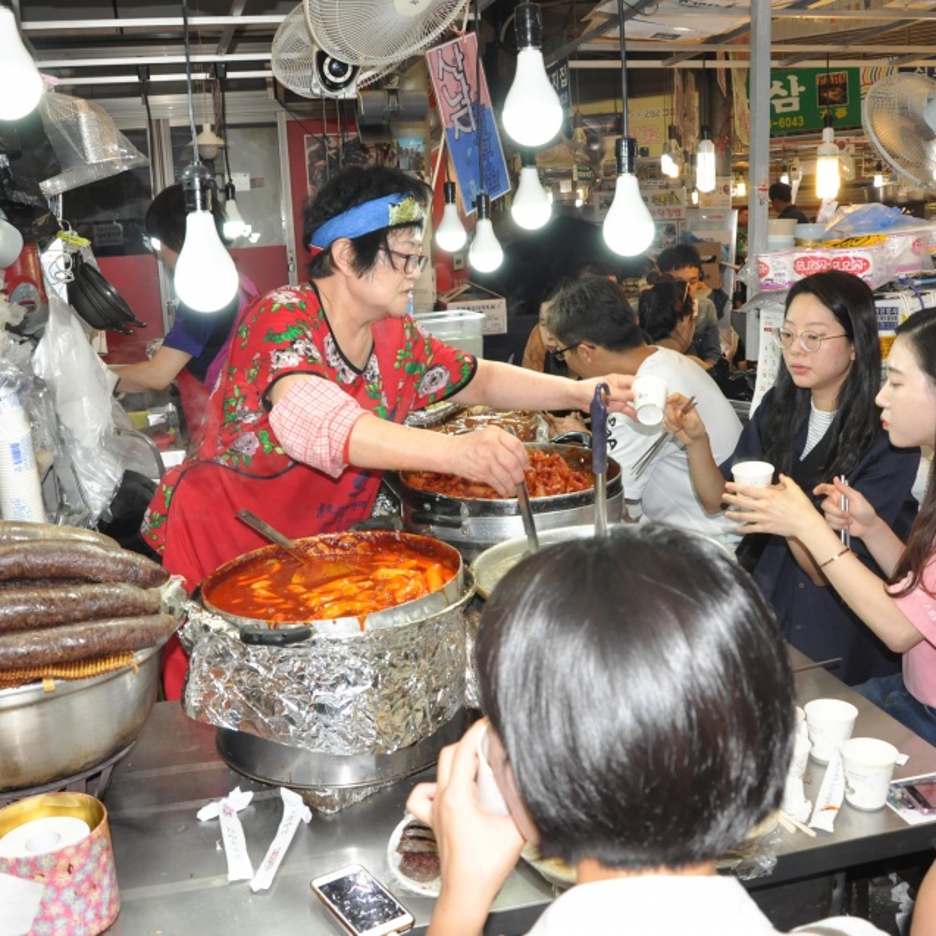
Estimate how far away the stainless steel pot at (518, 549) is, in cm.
215.5
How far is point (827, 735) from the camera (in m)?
1.739
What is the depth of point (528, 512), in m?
2.090
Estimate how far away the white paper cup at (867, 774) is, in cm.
161.7
